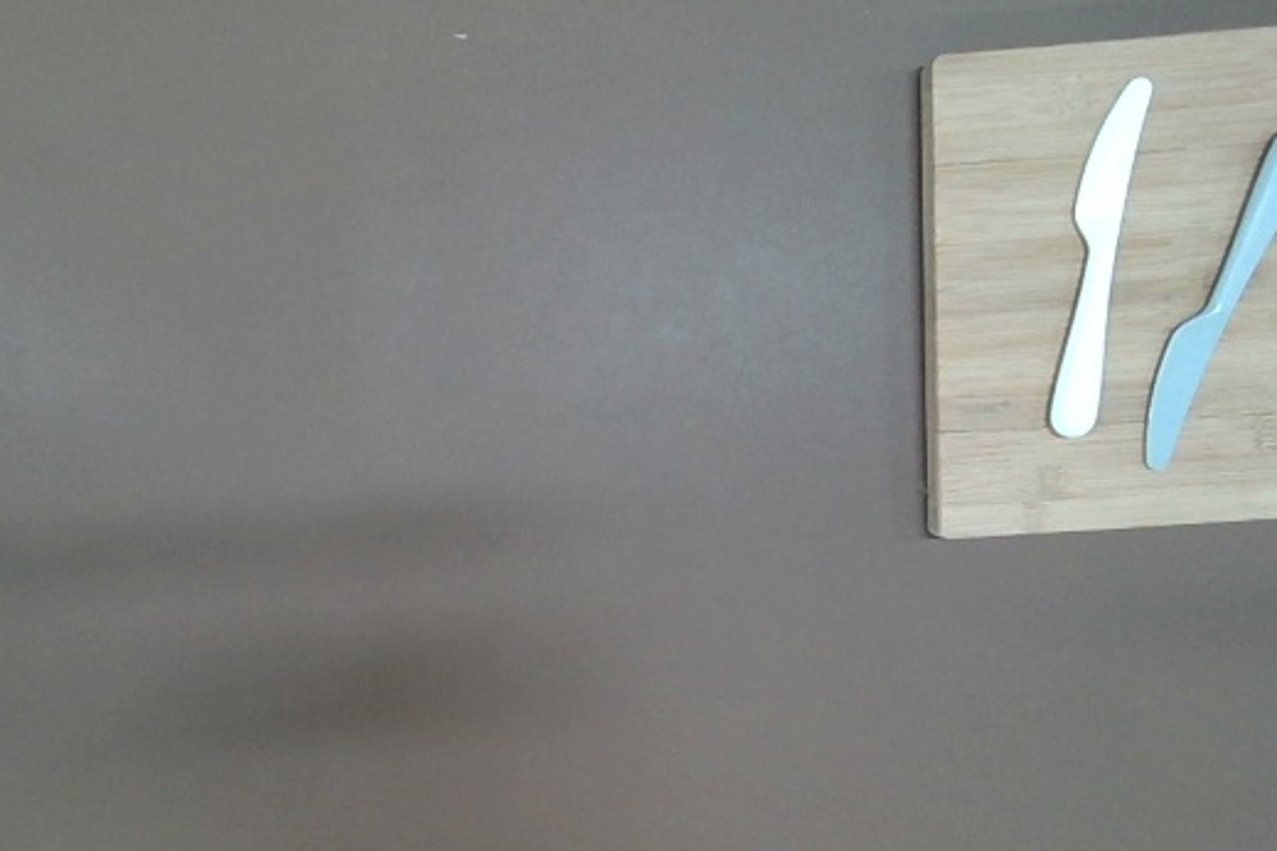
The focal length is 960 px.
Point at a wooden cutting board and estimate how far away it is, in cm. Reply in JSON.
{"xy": [1012, 116], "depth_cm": 45.8}
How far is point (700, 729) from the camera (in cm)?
51.9
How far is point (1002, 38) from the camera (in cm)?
46.8
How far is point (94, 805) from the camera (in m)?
0.53
